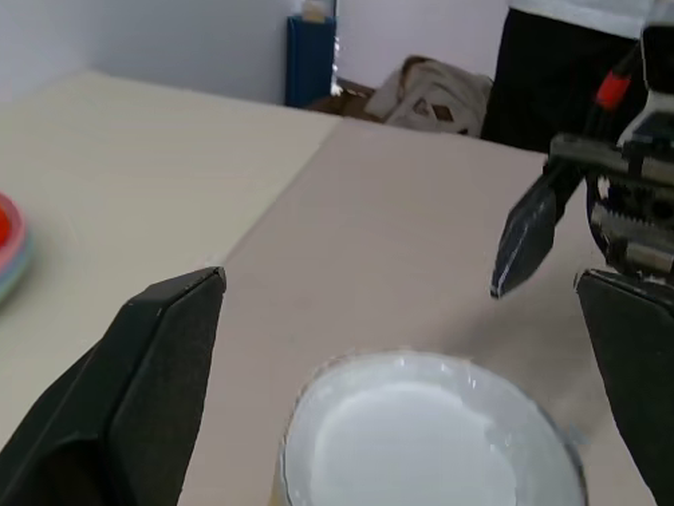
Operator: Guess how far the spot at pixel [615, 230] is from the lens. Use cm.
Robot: Roughly 21.6 cm from the viewpoint.
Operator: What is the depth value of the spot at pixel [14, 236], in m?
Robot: It's about 0.377 m away.
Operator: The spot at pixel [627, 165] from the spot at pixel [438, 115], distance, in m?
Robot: It's about 1.191 m.
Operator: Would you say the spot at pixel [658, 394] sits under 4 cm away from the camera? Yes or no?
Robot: no
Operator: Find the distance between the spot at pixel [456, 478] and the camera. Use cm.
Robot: Roughly 12.4 cm.
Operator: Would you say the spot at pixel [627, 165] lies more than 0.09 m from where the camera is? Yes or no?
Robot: yes
